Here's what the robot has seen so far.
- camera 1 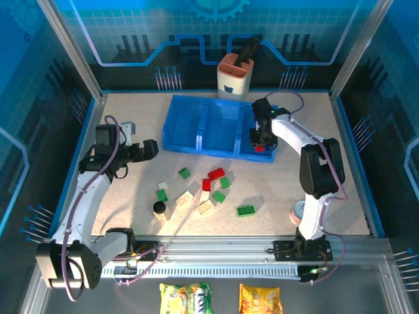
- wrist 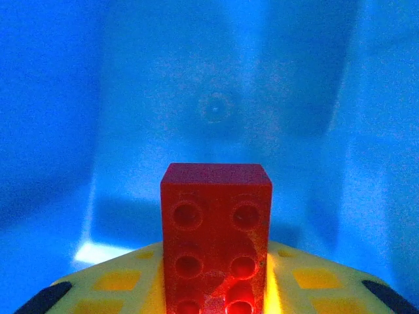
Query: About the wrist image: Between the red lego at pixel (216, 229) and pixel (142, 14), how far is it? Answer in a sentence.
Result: Measured point to point, pixel (142, 14) and the red lego at pixel (216, 229) are 4.5 inches apart.
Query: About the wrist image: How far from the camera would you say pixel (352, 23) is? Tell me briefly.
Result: Along the camera's viewing axis, pixel (352, 23) is 5.1 inches out.
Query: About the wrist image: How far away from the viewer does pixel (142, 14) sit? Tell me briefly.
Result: The z-distance from the camera to pixel (142, 14) is 5.1 inches.
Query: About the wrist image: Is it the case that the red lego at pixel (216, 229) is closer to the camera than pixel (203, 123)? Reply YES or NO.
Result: YES.
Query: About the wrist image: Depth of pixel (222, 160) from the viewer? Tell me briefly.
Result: The picture puts pixel (222, 160) at a depth of 5.7 inches.
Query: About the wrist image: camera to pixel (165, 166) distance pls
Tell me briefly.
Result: The camera sees pixel (165, 166) at a depth of 5.7 inches.
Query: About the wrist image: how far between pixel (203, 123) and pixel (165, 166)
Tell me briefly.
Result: Between pixel (203, 123) and pixel (165, 166), the distance is 1.3 inches.
